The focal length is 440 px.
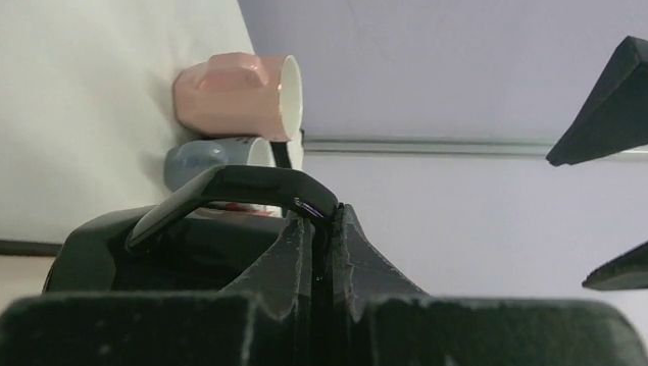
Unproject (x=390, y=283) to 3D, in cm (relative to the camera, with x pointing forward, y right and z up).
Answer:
(8.2, 1.2, -1.9)

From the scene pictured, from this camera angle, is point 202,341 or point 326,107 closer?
point 202,341

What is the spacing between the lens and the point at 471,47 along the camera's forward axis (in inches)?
25.74

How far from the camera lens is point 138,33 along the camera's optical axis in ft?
1.18

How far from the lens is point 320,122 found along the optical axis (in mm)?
847

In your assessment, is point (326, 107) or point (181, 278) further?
point (326, 107)

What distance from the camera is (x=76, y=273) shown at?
15.9 cm

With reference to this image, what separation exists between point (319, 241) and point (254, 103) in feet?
0.99

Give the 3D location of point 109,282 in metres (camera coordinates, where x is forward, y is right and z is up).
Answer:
(0.152, -0.073, -0.034)

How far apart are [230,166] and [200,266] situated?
0.04 meters

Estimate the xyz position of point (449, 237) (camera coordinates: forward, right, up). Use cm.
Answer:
(76.2, 21.7, -9.3)

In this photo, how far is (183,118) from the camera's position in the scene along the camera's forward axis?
418 millimetres

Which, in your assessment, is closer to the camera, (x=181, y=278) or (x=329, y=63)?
(x=181, y=278)

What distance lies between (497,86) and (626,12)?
0.20 meters

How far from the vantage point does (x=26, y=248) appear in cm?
24.6

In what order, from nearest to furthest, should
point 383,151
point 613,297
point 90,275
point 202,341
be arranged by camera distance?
point 202,341 → point 90,275 → point 613,297 → point 383,151

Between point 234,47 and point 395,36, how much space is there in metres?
0.25

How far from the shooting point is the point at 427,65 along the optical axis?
2.281 ft

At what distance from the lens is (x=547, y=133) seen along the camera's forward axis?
795 mm

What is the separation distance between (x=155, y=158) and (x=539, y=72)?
0.59 m

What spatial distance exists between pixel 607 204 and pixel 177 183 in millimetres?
725

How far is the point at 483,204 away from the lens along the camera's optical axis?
78.8 centimetres

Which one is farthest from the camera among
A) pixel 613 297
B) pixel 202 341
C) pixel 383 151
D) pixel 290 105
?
pixel 383 151
